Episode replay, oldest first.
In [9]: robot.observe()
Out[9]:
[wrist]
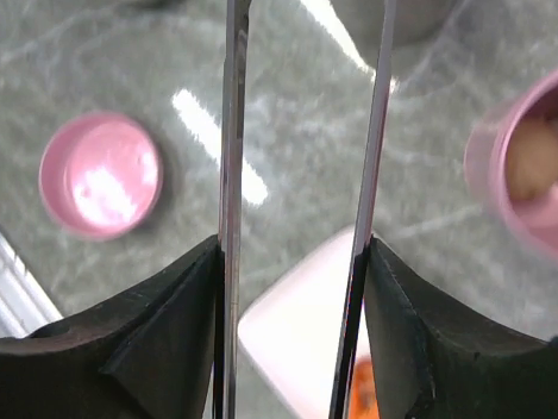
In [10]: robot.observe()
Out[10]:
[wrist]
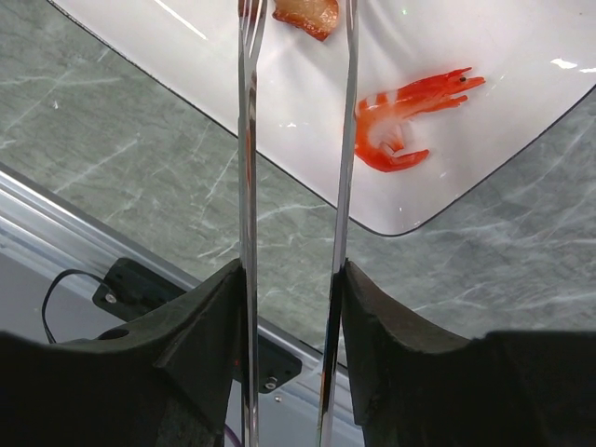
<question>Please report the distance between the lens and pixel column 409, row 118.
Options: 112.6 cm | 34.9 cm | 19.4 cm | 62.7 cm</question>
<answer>19.4 cm</answer>
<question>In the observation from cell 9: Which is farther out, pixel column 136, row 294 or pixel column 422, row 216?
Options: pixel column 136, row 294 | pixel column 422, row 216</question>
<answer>pixel column 422, row 216</answer>
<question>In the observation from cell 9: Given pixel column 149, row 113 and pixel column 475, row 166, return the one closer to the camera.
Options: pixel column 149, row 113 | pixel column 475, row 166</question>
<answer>pixel column 475, row 166</answer>
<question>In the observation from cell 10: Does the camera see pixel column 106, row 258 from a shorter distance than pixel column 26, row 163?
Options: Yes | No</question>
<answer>No</answer>
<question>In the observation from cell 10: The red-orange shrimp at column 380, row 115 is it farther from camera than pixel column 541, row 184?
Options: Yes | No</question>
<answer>No</answer>
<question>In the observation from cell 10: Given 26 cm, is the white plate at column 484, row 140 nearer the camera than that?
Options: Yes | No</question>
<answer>Yes</answer>
